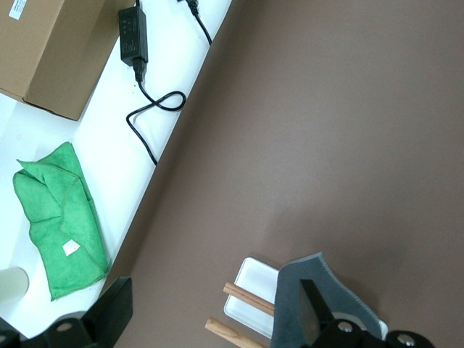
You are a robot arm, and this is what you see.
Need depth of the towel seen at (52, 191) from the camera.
roughly 55.3 cm
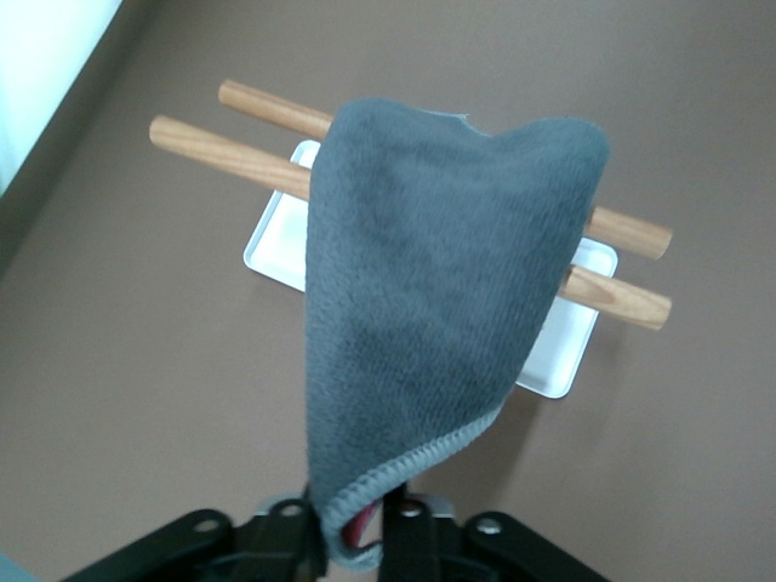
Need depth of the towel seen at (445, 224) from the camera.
roughly 16.5 cm
